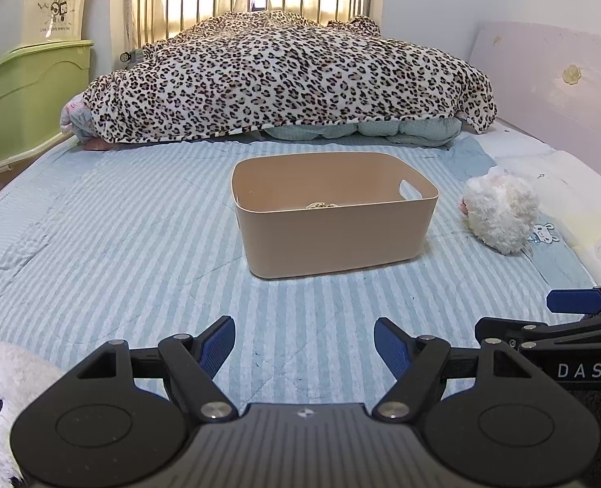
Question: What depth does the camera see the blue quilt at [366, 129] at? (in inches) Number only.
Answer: 36.7

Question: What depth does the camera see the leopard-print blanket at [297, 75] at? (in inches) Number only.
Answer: 30.5

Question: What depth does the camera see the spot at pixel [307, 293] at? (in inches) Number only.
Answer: 15.6

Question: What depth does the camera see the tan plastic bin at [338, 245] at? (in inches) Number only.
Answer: 15.3

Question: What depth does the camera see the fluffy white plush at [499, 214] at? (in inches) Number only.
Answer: 17.7

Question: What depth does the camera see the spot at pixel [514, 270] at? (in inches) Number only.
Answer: 17.0

